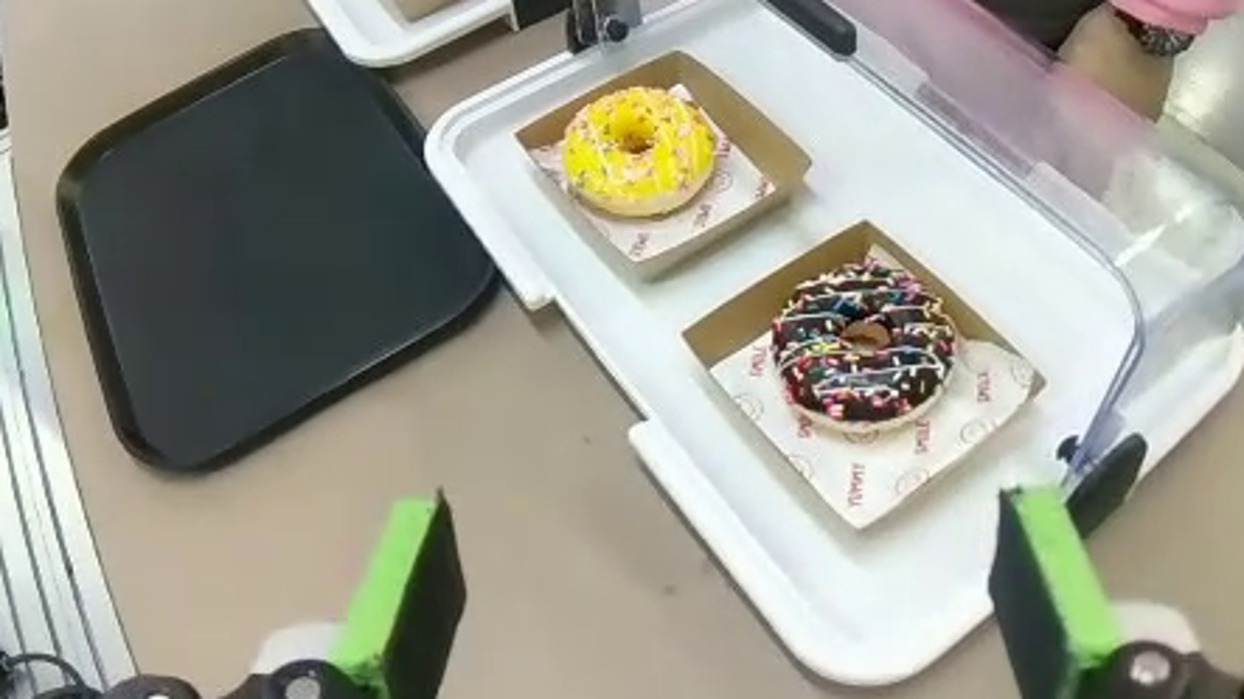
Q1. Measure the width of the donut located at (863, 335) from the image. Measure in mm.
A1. 86 mm.

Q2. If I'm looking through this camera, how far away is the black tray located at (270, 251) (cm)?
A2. 65.7 cm.

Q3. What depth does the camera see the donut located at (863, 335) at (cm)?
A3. 49.8 cm.

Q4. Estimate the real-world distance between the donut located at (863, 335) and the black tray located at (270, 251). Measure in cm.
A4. 40.0 cm.

